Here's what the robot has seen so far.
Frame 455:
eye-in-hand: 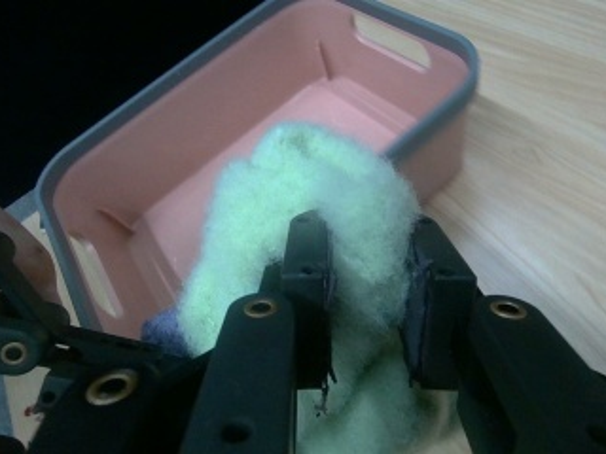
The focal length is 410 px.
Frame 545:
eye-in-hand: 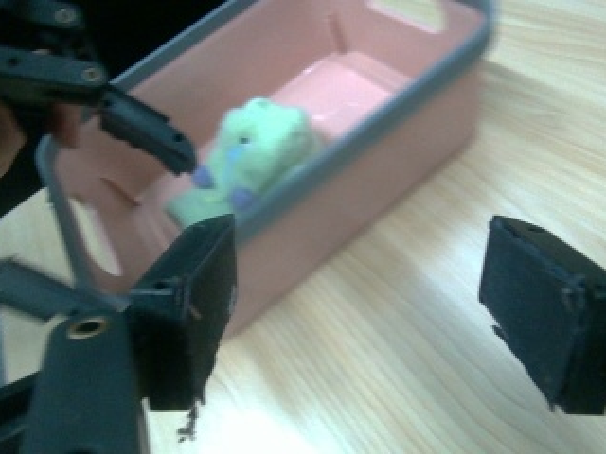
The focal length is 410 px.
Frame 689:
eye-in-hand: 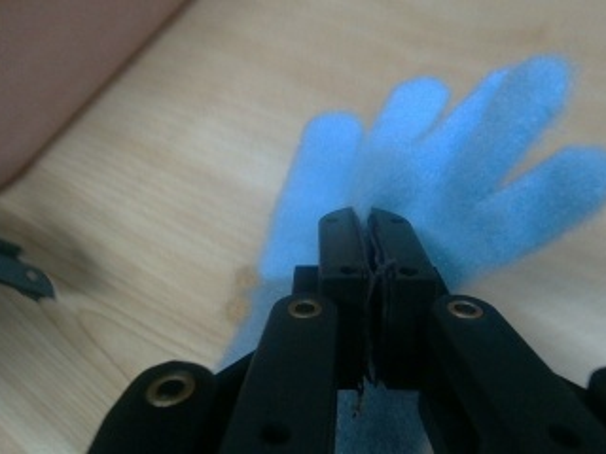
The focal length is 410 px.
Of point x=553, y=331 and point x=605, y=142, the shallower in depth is point x=553, y=331.
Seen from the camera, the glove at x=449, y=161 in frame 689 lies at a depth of 6.1 inches.
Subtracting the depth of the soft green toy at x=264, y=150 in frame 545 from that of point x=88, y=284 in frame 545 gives -2.2 inches.
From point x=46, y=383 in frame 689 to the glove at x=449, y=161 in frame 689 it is 7.0 inches.
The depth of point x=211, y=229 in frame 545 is 3.7 inches.
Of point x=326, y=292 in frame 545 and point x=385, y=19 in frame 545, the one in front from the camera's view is point x=326, y=292 in frame 545.
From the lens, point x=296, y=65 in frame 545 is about 14.6 inches away.
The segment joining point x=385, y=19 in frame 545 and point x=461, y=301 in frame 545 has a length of 8.5 inches.
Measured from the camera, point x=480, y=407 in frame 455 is 2.4 inches away.
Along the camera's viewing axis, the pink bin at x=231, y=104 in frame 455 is 14.0 inches out.
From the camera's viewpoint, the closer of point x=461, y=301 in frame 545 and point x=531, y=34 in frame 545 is point x=461, y=301 in frame 545.
